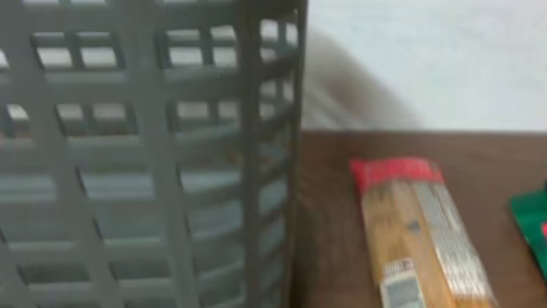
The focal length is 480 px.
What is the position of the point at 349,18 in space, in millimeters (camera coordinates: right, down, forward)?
(92, -161, 570)

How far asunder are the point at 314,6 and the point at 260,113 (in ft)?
1.427

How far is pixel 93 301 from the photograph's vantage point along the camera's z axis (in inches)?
8.33

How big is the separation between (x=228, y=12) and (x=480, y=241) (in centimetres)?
33.6

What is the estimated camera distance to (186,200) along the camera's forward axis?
17.5cm

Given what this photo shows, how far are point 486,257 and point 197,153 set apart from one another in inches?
11.95

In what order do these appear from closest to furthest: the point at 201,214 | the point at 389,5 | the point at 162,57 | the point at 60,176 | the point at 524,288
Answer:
the point at 162,57 < the point at 60,176 < the point at 201,214 < the point at 524,288 < the point at 389,5

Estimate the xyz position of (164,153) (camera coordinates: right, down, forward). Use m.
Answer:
(-0.035, 0.000, 0.164)

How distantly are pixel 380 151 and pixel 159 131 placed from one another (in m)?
0.440

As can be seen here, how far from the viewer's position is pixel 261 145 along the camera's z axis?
0.588ft

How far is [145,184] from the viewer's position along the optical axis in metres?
0.178

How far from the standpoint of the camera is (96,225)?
189mm

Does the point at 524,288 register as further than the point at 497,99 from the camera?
No

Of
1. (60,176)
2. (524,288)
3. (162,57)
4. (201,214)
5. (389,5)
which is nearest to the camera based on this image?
(162,57)

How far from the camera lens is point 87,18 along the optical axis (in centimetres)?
14.2

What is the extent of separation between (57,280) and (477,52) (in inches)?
20.44

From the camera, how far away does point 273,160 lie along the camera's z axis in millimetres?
192

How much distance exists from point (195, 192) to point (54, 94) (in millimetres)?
53

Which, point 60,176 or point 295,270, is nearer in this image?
point 60,176

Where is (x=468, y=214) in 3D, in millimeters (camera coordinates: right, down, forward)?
(187, 58, 433)

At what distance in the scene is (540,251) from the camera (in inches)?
14.00

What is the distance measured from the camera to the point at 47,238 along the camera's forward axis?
19.1cm

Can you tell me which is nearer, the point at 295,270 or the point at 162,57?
the point at 162,57
